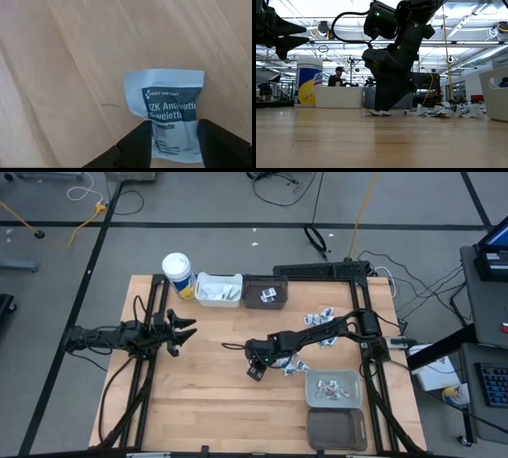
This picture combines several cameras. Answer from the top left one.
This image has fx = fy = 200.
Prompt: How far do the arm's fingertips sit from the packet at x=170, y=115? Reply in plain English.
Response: Measured at the fingertips, my distance to the packet at x=170, y=115 is 0.3 inches.

